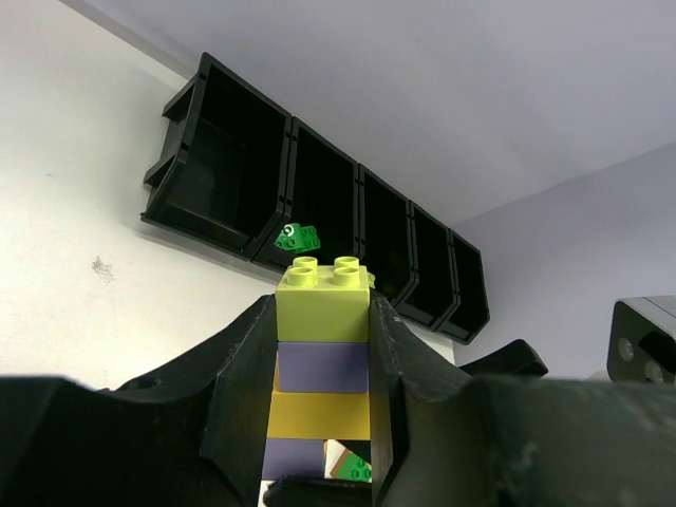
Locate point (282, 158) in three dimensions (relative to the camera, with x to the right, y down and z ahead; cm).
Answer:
(-5.6, -11.0, 45.2)

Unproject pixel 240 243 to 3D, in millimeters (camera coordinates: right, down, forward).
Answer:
(-97, -17, 429)

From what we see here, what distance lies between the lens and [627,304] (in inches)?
6.59

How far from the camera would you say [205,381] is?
0.08 m

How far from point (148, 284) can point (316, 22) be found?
1.130ft

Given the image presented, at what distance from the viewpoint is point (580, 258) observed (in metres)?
0.70

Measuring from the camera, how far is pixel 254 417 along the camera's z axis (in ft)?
0.35

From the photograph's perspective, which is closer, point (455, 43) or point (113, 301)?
point (113, 301)

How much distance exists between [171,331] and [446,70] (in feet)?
1.51

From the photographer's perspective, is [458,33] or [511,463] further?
[458,33]

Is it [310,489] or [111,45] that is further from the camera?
[111,45]

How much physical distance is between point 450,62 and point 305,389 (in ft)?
1.68

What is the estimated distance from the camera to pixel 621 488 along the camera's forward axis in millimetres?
29

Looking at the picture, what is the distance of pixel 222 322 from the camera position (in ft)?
1.40

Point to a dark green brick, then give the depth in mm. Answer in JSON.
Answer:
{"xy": [299, 238], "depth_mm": 508}

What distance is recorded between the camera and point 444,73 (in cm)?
54.2

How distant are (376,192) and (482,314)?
0.31 metres

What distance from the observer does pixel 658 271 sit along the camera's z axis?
625 mm
